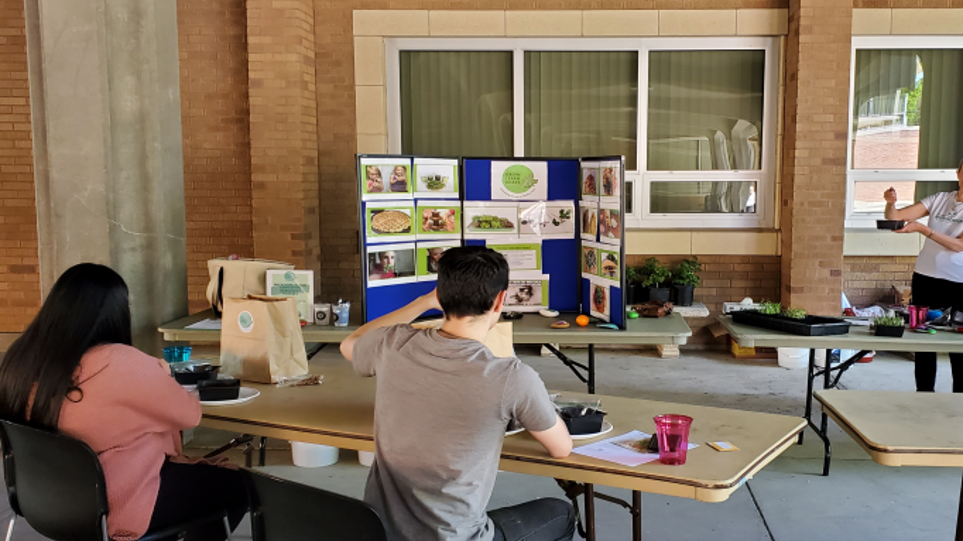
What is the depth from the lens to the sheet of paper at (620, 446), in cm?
251.0
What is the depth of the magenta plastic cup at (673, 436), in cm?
244.9
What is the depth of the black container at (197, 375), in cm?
336.1
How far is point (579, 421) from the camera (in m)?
2.703
